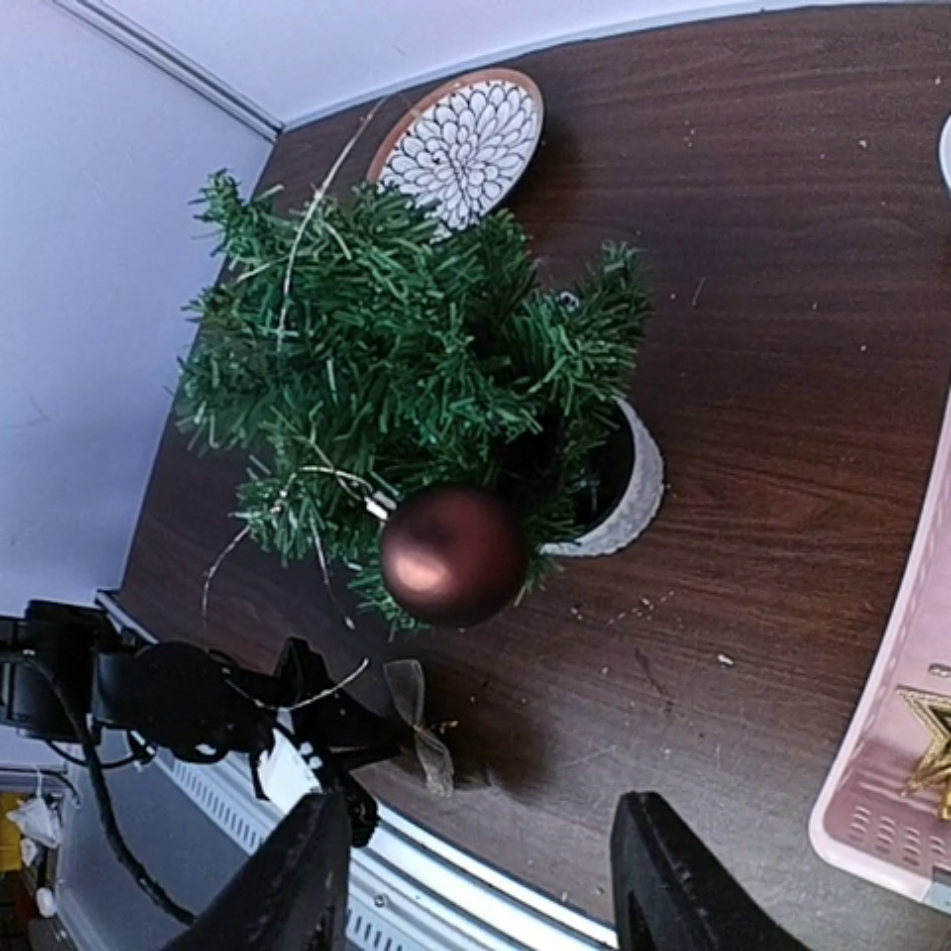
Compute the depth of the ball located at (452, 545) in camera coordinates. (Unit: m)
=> 0.20 m
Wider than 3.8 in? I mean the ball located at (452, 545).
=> nope
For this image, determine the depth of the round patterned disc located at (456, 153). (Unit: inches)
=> 24 in
